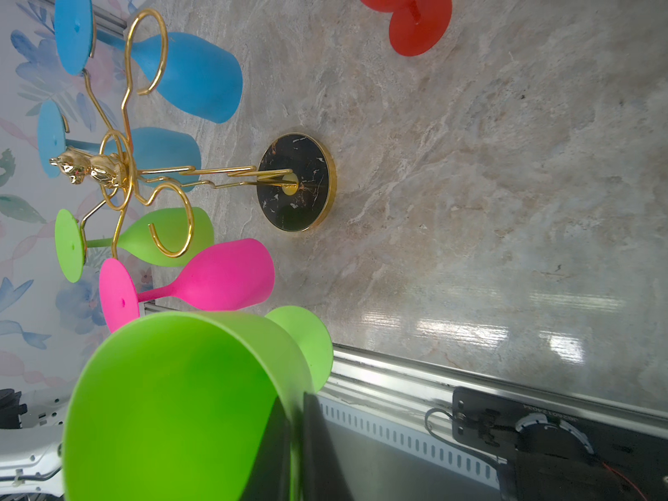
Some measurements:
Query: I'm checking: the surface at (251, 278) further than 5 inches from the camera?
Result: Yep
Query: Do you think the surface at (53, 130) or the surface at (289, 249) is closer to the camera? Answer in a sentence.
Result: The surface at (53, 130) is the nearer one.
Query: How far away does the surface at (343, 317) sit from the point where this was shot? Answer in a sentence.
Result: It's roughly 18.8 inches from the lens.
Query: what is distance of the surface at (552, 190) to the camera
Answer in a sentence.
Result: Its depth is about 13.5 inches.
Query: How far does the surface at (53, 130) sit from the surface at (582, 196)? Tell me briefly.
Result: Best guess: 22.2 inches.
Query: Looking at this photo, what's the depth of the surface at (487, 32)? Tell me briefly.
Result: Roughly 13.9 inches.
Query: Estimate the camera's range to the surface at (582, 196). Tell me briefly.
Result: Around 13.2 inches.
